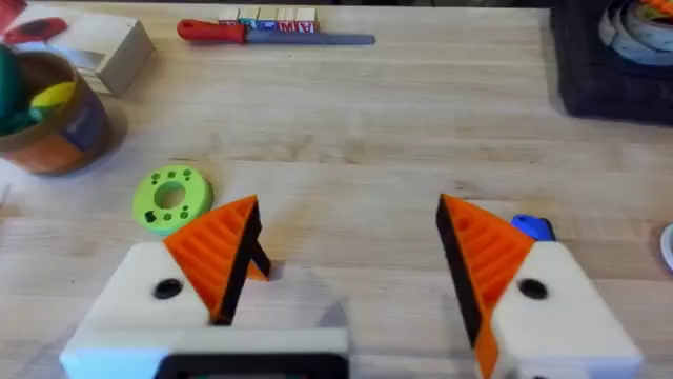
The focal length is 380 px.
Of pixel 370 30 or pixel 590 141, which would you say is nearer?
pixel 590 141

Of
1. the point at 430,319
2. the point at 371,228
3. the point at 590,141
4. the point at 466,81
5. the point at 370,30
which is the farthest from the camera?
the point at 370,30

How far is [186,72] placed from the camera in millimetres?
583

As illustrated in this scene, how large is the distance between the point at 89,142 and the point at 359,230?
0.354m

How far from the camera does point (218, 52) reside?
0.603 metres

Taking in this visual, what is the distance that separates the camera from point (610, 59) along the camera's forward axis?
495 mm

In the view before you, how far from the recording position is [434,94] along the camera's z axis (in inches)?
21.72

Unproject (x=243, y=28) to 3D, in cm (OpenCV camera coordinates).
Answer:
(-15.1, -23.9, 59.4)

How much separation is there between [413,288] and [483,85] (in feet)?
1.040

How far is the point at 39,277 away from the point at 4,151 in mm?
146

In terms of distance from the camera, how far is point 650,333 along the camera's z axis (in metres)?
0.394

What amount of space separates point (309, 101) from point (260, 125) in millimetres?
79

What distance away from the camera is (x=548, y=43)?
59.4cm

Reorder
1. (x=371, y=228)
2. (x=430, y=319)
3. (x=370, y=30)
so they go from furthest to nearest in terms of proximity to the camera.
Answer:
(x=370, y=30), (x=371, y=228), (x=430, y=319)

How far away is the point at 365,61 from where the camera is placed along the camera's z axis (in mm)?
586

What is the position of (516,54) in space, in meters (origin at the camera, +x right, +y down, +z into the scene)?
(0.267, -0.197, 0.585)

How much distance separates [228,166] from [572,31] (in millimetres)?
503

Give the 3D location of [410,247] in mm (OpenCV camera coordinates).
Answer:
(80, 74, 443)

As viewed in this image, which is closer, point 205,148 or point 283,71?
point 205,148

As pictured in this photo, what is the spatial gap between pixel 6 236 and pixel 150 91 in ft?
0.842

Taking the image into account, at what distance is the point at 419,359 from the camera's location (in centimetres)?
38.7

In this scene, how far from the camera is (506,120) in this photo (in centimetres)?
52.6

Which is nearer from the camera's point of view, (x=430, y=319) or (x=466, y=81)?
(x=430, y=319)
